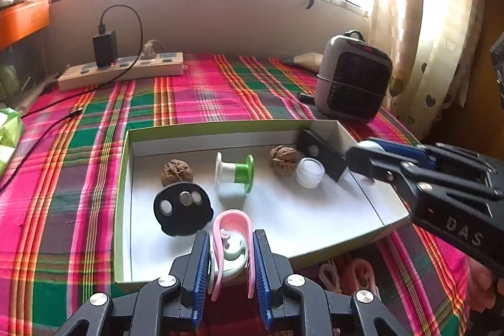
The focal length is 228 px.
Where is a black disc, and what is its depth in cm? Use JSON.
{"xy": [182, 210], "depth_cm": 16.0}
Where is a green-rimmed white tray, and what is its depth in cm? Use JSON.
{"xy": [322, 249], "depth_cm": 13.4}
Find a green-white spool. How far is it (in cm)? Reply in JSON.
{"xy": [233, 173], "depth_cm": 18.8}
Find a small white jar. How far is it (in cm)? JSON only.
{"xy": [310, 172], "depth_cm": 20.5}
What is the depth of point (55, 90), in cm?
33.6
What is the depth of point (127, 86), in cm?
33.7
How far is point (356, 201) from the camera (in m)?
0.210
